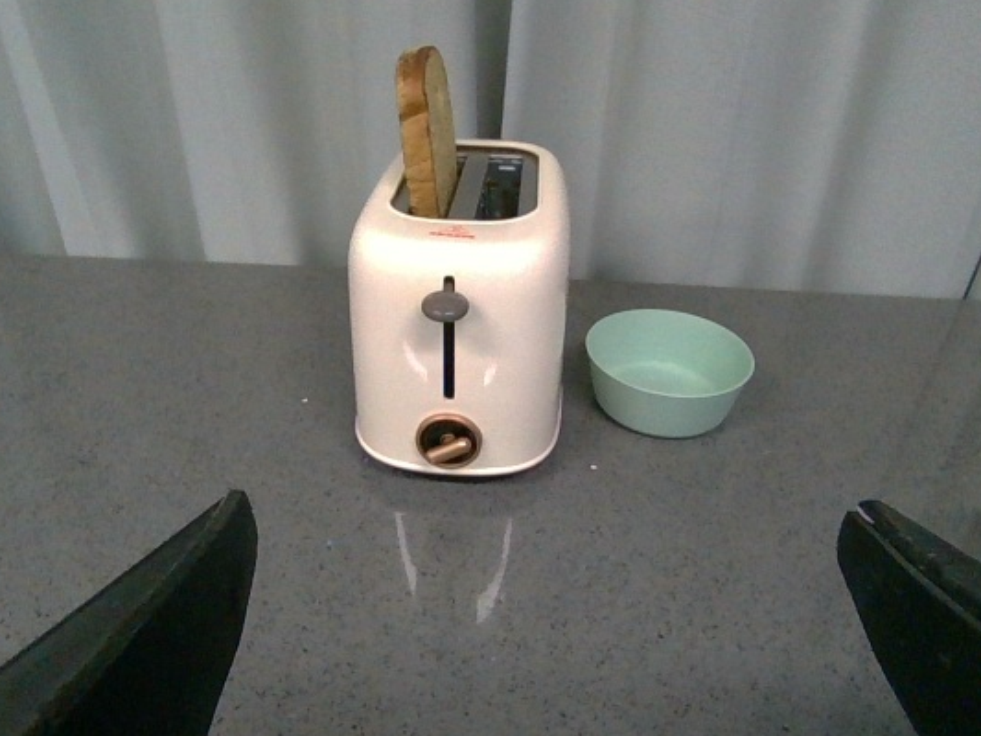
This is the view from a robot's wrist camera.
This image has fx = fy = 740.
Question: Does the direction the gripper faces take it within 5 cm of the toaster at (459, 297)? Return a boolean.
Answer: false

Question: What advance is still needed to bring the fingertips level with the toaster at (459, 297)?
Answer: 27.0 cm

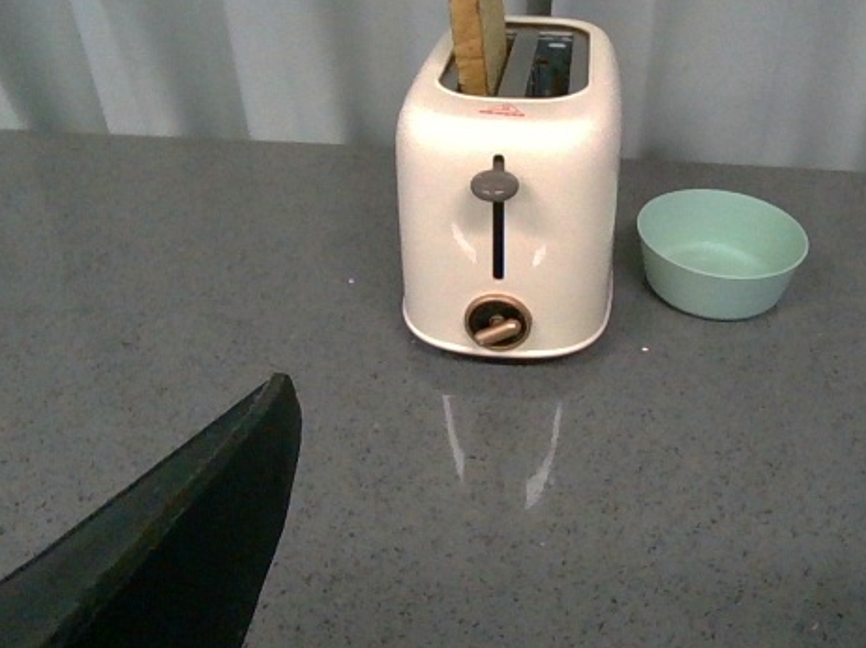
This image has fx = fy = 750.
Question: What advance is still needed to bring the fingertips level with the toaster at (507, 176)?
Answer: 27.0 cm

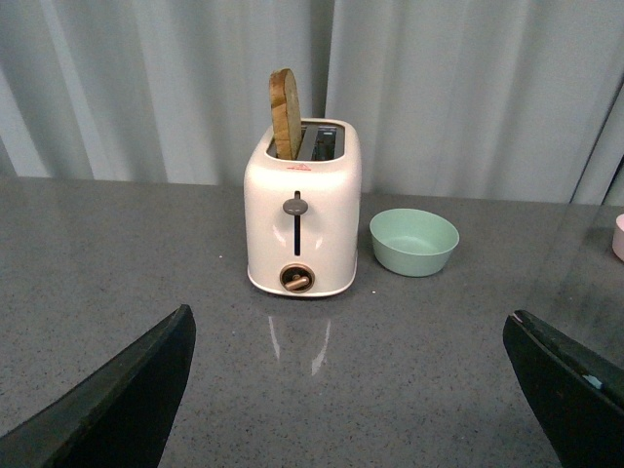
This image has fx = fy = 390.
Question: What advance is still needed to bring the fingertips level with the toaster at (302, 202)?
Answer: 26.6 cm

